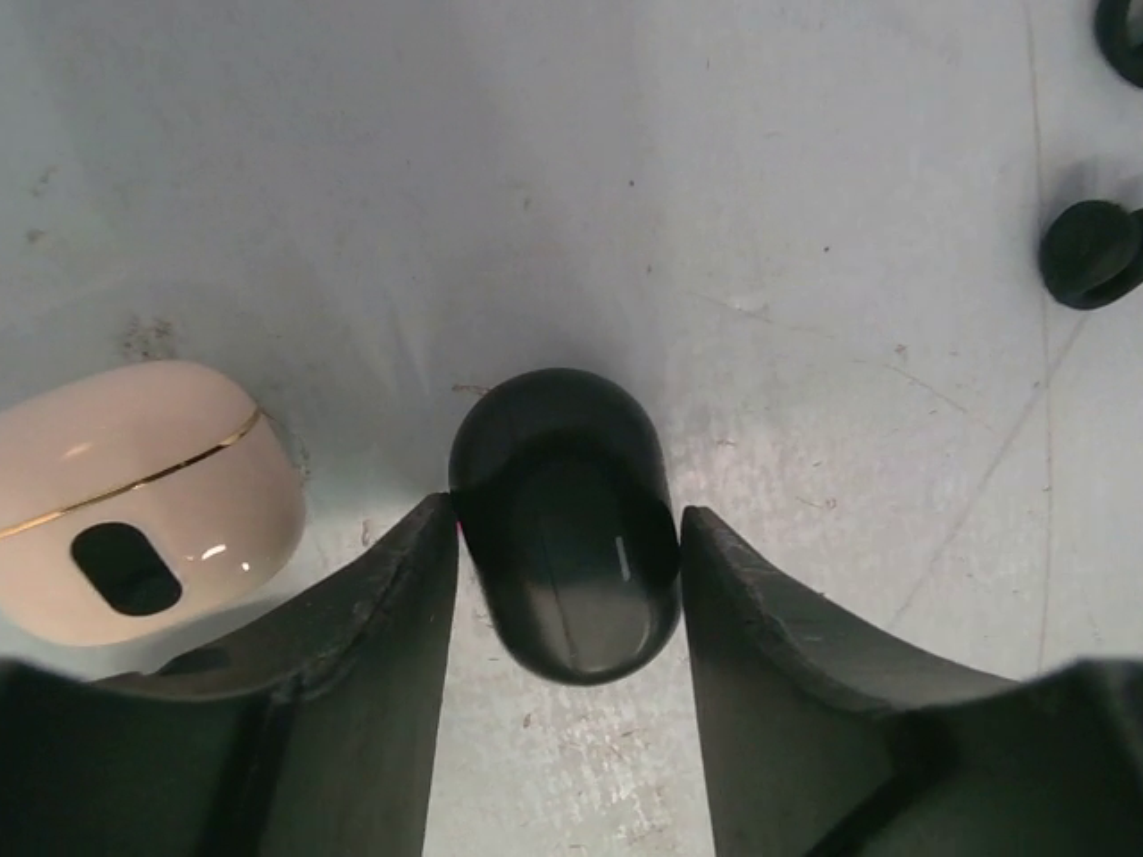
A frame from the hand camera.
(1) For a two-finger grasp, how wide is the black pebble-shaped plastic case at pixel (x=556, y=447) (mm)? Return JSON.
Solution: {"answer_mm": 37}
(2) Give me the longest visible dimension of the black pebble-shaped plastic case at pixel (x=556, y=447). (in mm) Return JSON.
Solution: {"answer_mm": 60}
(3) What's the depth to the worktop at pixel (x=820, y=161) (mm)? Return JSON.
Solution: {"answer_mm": 142}
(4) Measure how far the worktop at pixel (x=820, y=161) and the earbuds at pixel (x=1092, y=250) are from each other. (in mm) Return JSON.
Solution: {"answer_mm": 59}
